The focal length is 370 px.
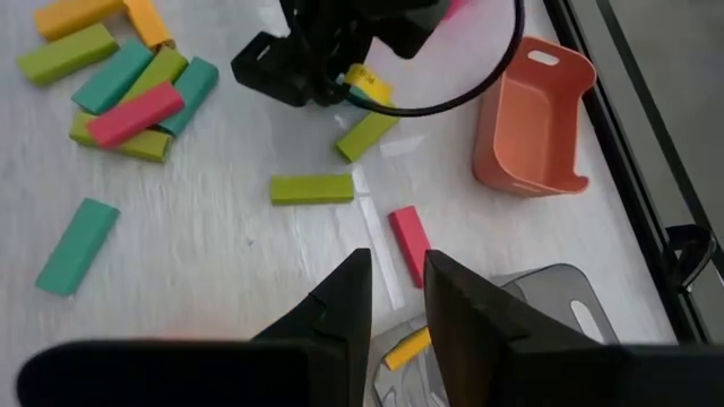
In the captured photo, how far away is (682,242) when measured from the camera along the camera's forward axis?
408 mm

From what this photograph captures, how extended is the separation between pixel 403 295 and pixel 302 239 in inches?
4.34

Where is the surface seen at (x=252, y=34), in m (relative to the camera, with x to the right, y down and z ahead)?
(-0.113, -0.177, 0.379)

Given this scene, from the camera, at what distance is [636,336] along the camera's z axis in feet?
1.281

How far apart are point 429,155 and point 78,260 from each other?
0.328 metres

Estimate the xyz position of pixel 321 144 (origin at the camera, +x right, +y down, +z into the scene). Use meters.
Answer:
(-0.040, -0.061, 0.367)

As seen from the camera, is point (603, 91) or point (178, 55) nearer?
point (178, 55)

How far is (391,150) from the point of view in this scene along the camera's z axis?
382 mm

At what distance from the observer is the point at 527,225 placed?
394 millimetres

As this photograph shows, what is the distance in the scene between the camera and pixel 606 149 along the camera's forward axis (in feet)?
1.411

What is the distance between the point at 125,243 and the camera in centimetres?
31.3

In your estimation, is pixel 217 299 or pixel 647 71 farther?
pixel 647 71

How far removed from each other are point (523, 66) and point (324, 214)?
0.901 feet

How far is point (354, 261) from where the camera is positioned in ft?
0.309

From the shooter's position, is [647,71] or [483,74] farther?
[647,71]

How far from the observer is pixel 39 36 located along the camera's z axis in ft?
1.102

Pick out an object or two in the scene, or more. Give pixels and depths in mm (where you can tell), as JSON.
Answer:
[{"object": "red block", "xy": [410, 240], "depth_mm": 348}, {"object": "grey bin", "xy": [543, 305]}]
